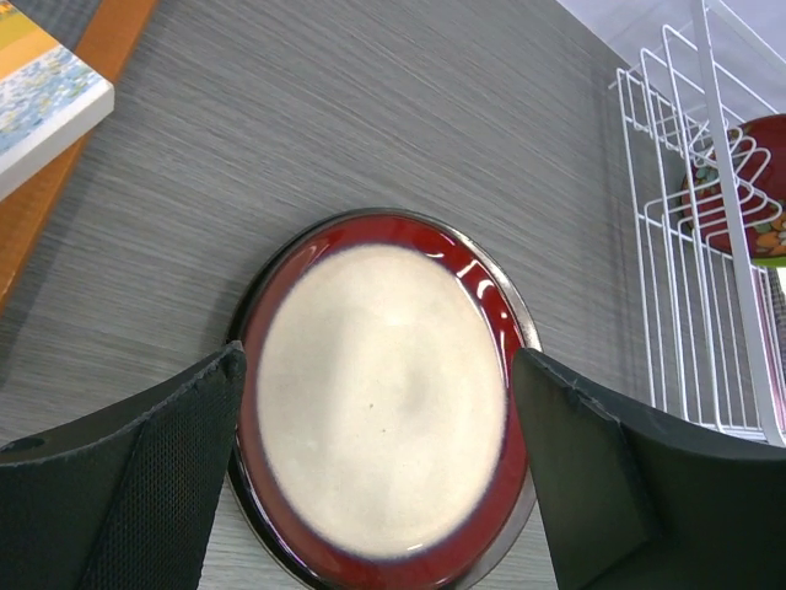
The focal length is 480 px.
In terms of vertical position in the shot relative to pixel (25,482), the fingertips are further up.
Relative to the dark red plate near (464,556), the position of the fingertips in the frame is higher.
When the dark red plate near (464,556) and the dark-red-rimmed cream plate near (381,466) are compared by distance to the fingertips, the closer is the dark-red-rimmed cream plate.
